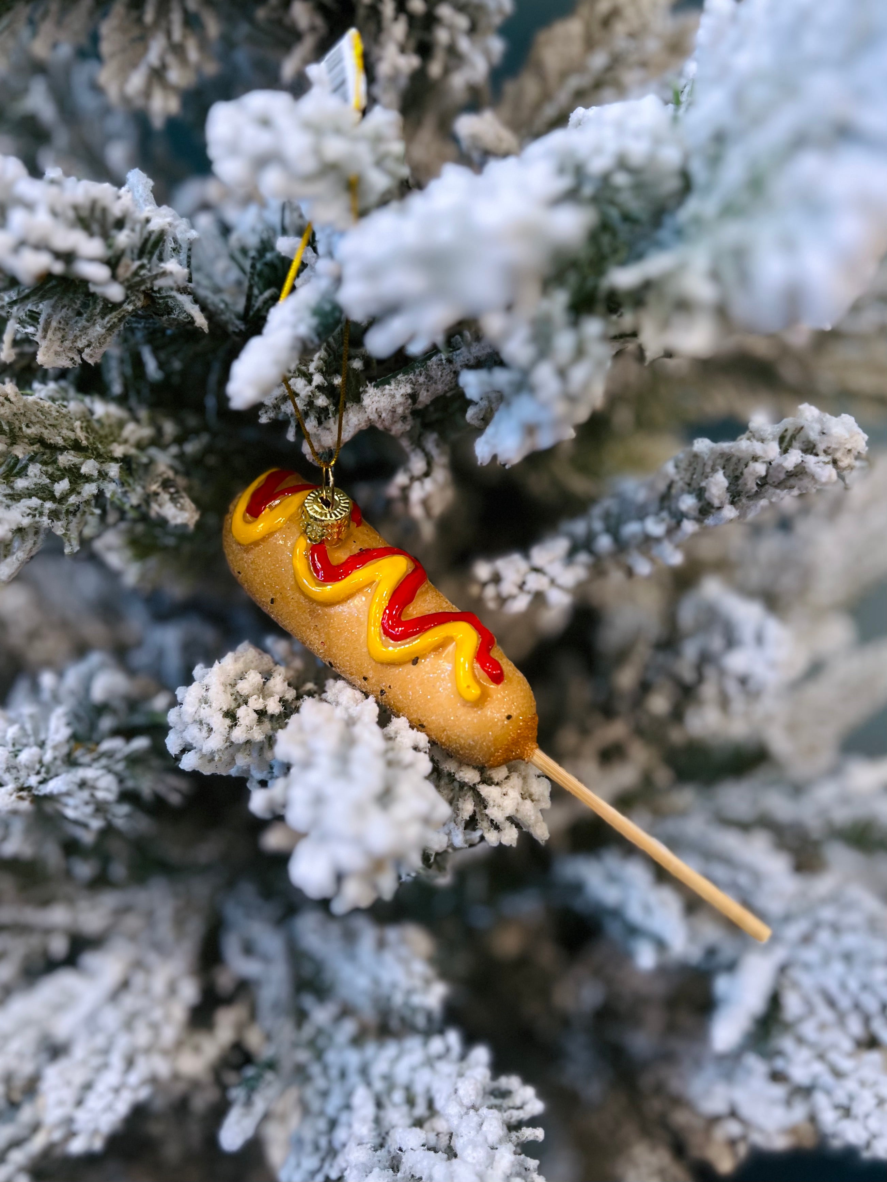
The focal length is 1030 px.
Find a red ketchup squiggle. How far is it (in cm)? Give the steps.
Pixel: (406, 599)
Endpoints: (311, 547), (503, 670)
Apparent size = sqrt((503 - 311)^2 + (670 - 547)^2) = 228 px
True size ≈ 4.3 cm
Distance = focal length * true size / apparent size = 1030 * 4.3 / 228 = 19.4 cm
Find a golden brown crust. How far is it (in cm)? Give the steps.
Pixel: (388, 682)
Endpoints: (222, 533), (530, 753)
Apparent size = sqrt((530 - 222)^2 + (753 - 533)^2) = 379 px
True size ≈ 7.2 cm
Distance = focal length * true size / apparent size = 1030 * 7.2 / 379 = 19.6 cm
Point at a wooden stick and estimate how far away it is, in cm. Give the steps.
Pixel: (653, 849)
Endpoints: (535, 754), (769, 936)
Apparent size = sqrt((769 - 535)^2 + (936 - 754)^2) = 296 px
True size ≈ 5.7 cm
Distance = focal length * true size / apparent size = 1030 * 5.7 / 296 = 19.8 cm
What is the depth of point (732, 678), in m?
0.279
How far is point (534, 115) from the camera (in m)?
0.260
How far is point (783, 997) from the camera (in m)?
0.246
